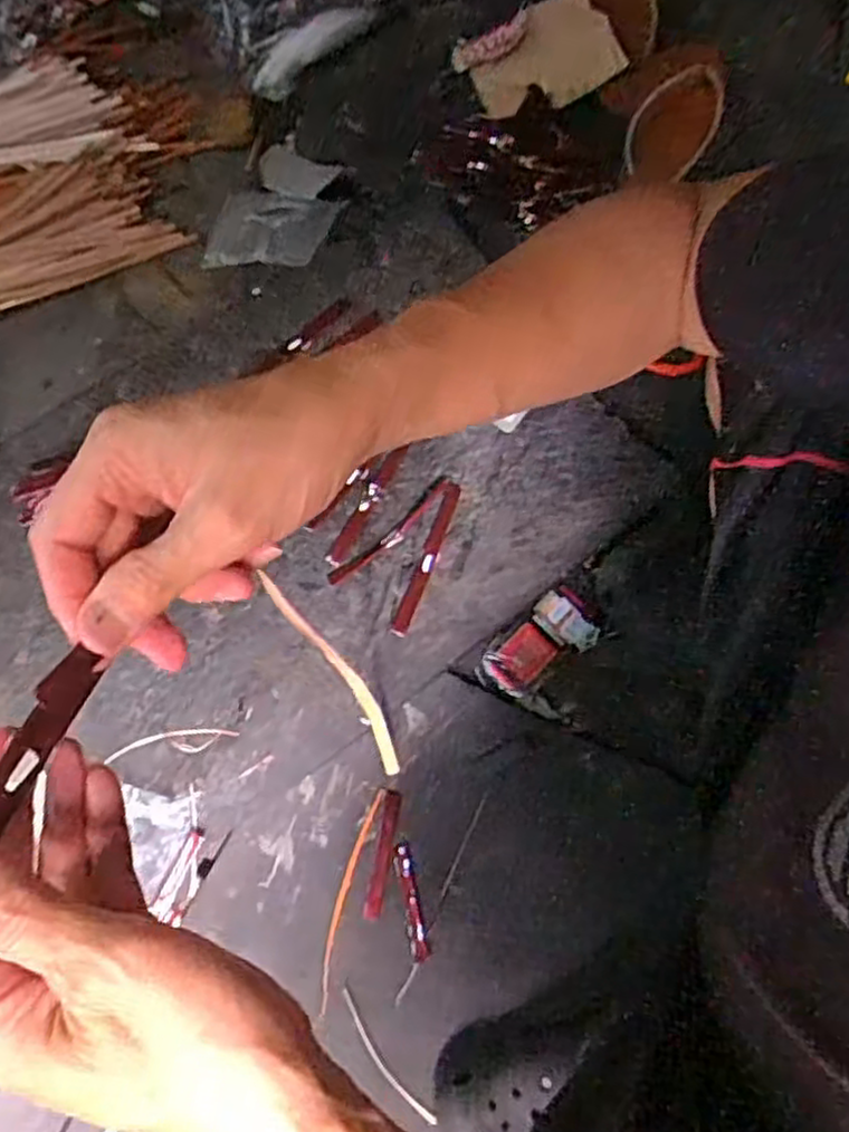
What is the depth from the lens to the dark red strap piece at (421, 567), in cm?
73.9
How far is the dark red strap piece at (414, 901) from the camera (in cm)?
67.9
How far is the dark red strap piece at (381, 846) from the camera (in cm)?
68.6
